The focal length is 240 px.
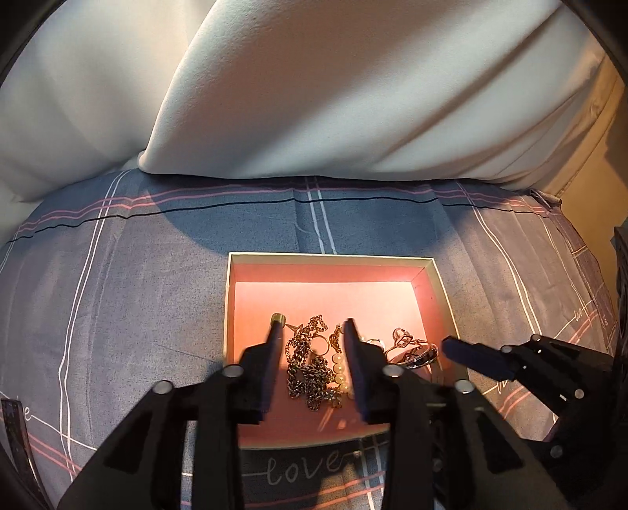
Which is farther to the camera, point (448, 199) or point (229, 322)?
point (448, 199)

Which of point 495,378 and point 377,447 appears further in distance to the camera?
point 377,447

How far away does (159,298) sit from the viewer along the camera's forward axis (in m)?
0.200

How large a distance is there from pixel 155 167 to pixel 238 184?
115mm

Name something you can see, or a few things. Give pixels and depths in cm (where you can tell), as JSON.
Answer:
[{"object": "dark metal chain", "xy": [310, 373]}, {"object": "yellowish wall", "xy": [588, 204]}, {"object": "blue-grey plaid sheet", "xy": [117, 314], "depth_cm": 18.0}]

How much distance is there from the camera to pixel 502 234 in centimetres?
34.5

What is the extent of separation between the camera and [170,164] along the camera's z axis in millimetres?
205

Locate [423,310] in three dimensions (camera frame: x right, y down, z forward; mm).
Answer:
(119, 50, 238)

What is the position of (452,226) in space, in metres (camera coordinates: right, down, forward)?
(0.206, -0.057, 0.313)

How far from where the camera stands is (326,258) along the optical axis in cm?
20.5

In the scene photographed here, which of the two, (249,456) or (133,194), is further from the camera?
(133,194)

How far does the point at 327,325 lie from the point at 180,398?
16.5 centimetres

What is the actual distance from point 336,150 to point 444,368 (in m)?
0.229

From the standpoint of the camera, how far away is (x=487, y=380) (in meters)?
0.195

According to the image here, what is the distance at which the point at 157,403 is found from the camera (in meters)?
0.057

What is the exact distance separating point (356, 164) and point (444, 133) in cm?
10.4

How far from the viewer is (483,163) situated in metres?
0.305

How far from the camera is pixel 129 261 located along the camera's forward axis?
21.4 cm
